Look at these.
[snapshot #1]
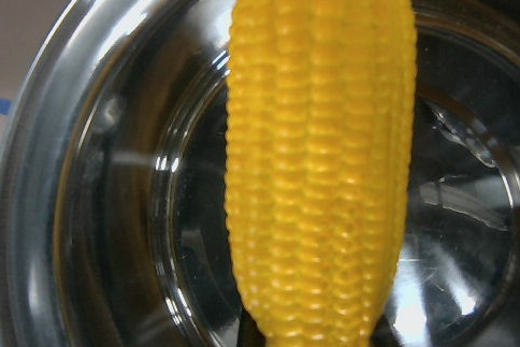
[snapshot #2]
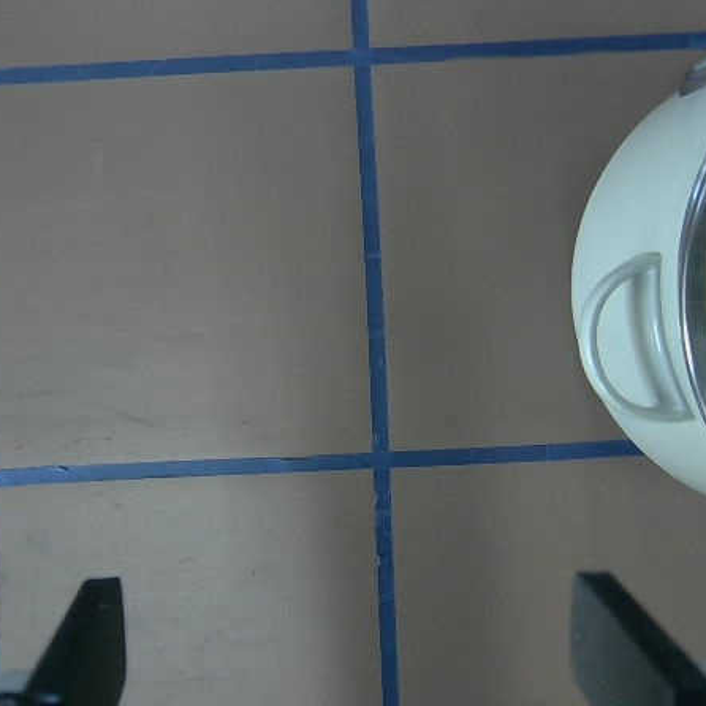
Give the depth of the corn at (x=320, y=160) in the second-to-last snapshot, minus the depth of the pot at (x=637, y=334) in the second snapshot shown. -19.4cm
